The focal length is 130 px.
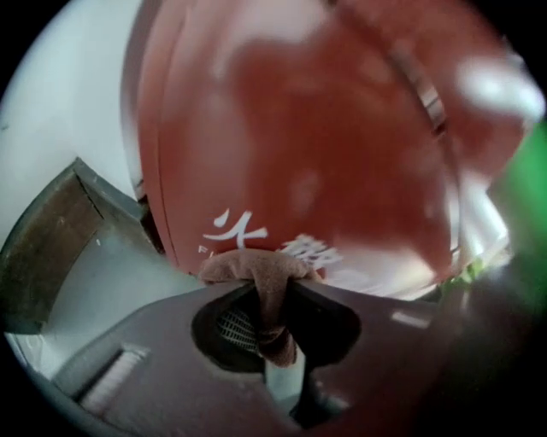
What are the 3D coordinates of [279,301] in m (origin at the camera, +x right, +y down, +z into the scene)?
(0.004, 0.065, 0.088)

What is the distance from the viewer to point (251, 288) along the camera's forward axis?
83 millimetres

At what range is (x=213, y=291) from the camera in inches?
2.67

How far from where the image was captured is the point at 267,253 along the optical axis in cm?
10.1

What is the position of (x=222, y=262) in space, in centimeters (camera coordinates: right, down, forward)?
(-4.3, 3.8, 10.0)

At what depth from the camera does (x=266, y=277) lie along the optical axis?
89mm

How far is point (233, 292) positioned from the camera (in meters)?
0.07

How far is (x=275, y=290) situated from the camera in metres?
0.09

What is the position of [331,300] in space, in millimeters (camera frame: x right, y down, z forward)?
(30, 45, 58)

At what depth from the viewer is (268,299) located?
0.09 meters

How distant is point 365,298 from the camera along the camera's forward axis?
0.175ft

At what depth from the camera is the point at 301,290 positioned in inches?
3.06
